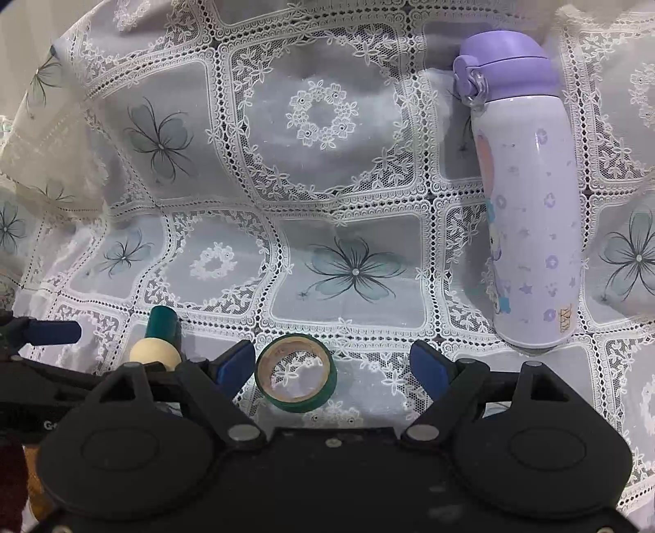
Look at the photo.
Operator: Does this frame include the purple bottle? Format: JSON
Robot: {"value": true}
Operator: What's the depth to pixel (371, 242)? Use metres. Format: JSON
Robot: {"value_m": 0.219}
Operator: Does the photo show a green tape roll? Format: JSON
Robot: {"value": true}
